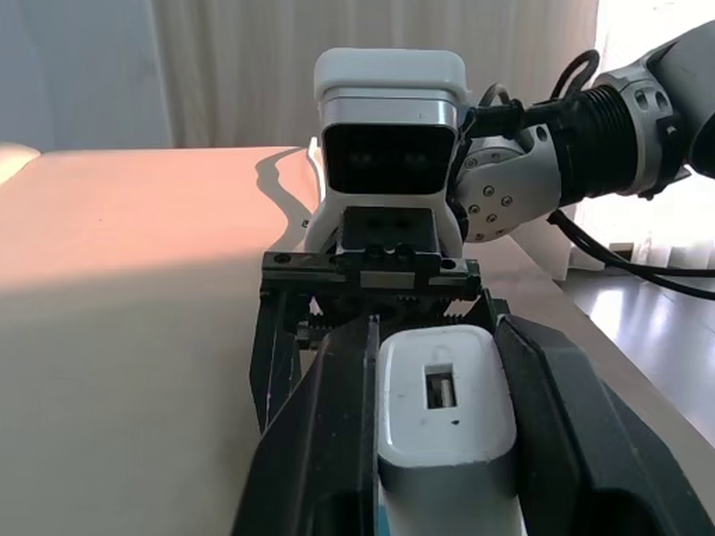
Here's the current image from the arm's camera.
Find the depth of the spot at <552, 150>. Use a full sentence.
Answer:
The z-distance from the camera to the spot at <552, 150> is 271 millimeters.
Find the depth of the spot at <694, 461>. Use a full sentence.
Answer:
The z-distance from the camera to the spot at <694, 461> is 204 millimeters.
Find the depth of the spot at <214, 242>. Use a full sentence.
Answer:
The z-distance from the camera to the spot at <214, 242> is 427 millimeters.
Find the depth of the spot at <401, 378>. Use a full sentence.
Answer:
The z-distance from the camera to the spot at <401, 378> is 89 millimeters.
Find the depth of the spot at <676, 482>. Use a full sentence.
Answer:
The z-distance from the camera to the spot at <676, 482> is 60 millimeters.
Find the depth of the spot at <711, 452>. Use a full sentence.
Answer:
The z-distance from the camera to the spot at <711, 452> is 207 millimeters.
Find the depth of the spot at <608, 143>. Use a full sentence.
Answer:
Measured from the camera, the spot at <608, 143> is 267 millimeters away.
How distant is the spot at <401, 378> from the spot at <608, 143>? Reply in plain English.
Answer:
Straight-line distance, the spot at <608, 143> to the spot at <401, 378>: 226 millimeters.
